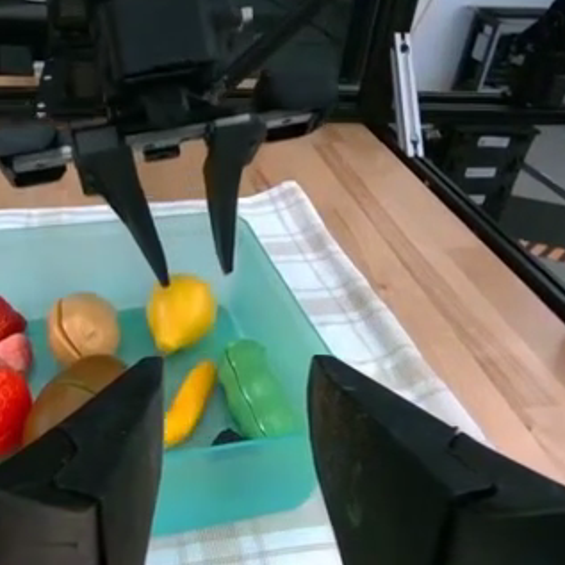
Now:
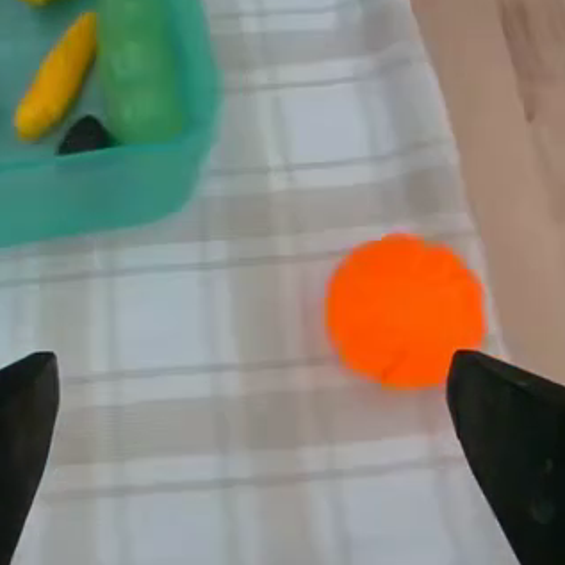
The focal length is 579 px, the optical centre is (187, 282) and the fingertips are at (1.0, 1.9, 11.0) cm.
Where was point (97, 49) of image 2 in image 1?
[216, 384]
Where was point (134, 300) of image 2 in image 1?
out of view
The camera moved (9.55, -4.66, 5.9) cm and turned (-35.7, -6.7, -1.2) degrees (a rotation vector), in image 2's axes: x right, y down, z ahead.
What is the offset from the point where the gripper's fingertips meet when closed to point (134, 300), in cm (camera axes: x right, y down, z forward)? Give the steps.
In image 1: out of view, so can't triangulate
Depth by eye: about 21.9 cm
Right of the camera = (x - centre x) * depth / focal length = (134 - 187) * 21.9 / 579 = -2.0 cm
Down from the camera = (y - centre y) * depth / focal length = (300 - 282) * 21.9 / 579 = 0.7 cm
Offset = (right, down, depth) - fingertips = (-2.0, 0.7, 21.9) - (1.0, 1.9, 11.0) = (-3.0, -1.2, 10.9) cm
Between the fingers? no
